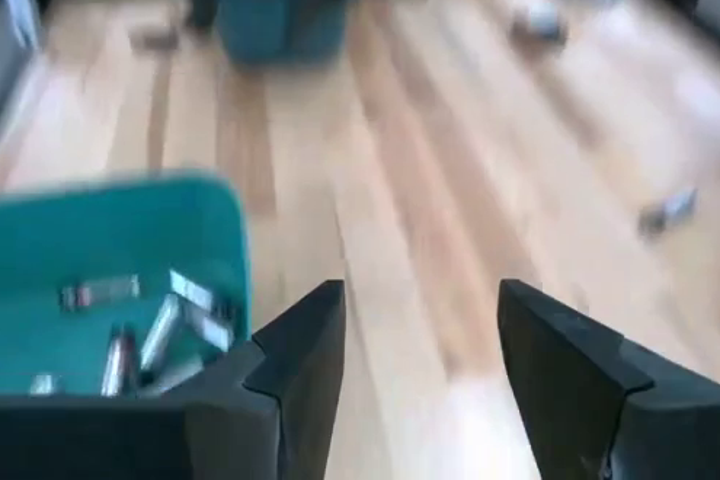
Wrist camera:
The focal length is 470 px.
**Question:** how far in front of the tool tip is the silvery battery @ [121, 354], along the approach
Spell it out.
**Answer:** Thirteen centimetres.

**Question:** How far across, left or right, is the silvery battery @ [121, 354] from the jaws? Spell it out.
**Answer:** Left: sixteen centimetres.

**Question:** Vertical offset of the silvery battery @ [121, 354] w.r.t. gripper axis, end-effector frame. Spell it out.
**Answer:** Down: eleven centimetres.

